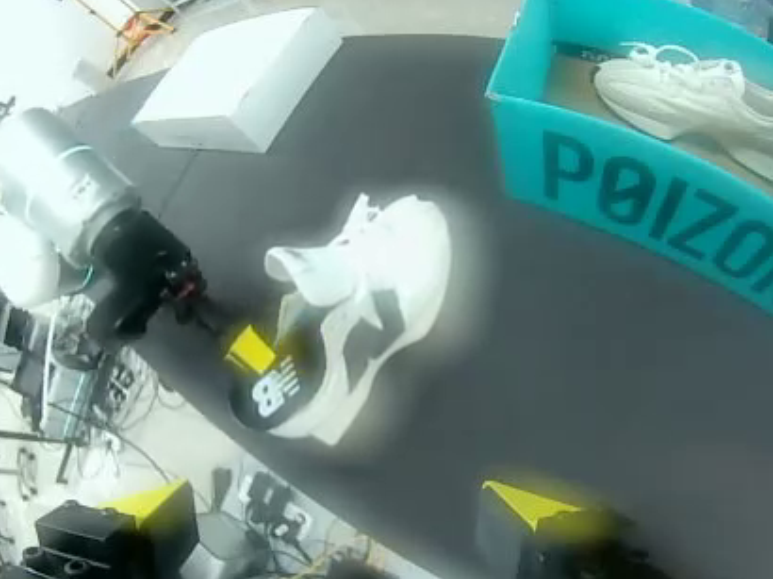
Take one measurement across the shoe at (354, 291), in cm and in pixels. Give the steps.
Actual span ≈ 25.1 cm
Edges: (339, 439), (364, 195)
Apparent span = √((364 − 339)² + (439 − 195)²) = 245 px
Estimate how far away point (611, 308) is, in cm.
33.2
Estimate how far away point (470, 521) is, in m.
0.351
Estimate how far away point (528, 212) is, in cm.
38.9
